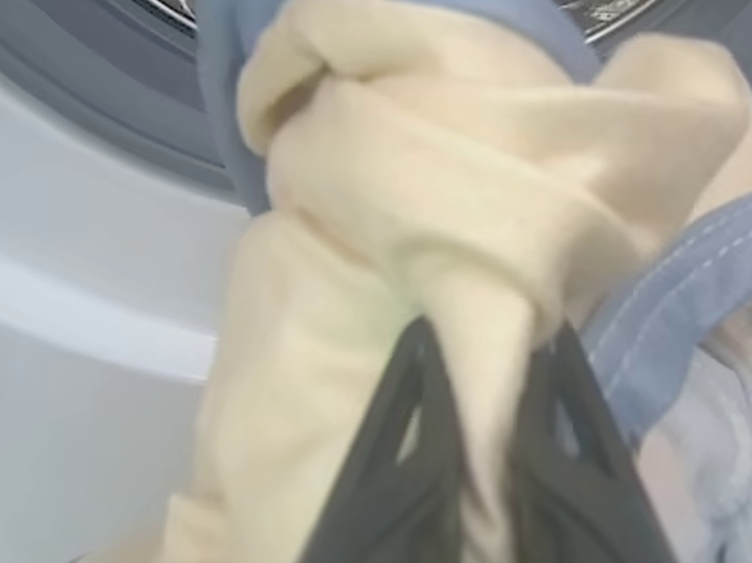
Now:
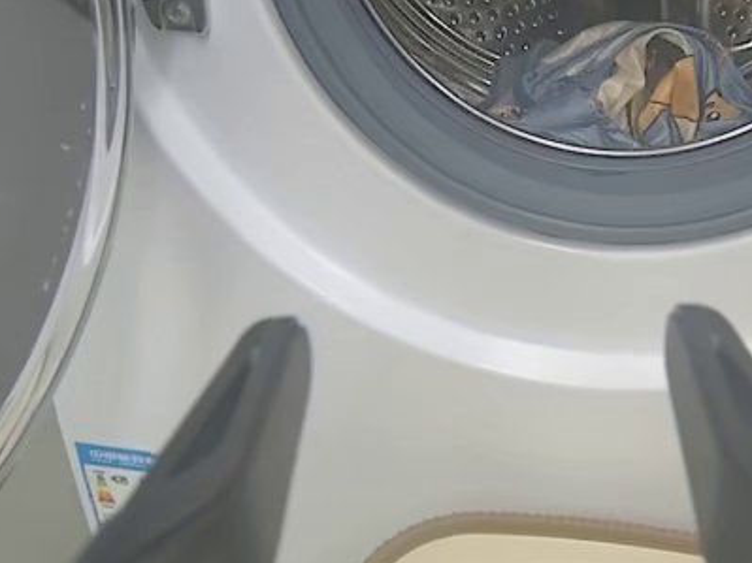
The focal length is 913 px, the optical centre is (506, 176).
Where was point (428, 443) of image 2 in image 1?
[175, 475]
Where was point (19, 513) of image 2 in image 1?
out of view
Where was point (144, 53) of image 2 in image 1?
out of view
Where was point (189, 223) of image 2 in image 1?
out of view
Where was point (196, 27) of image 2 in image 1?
out of view
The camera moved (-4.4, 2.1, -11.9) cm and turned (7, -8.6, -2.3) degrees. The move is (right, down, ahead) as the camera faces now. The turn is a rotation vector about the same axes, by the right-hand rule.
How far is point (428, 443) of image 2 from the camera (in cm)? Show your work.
Same point in image 1: (175, 475)
Lens distortion: small
With the camera's turn undone = (175, 475) rotated by (-7, 8.6, 2.3) degrees = (298, 577)
Disparity in y = 577 − 443 = 134 px
Pixels from centre = 577 − 176 = 401 px
Depth = (focal length × move down − pixels from centre × move ahead) / disparity = (913 × 2.1 − 401 × (-11.9)) / 134 = (1917.3 − (-4771.9)) / 134 = 6689.2 / 134 = 49.9 cm
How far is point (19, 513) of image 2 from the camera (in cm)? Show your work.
Same point in image 1: out of view, so can't triangulate
Depth by eye ≈ 62.4 cm
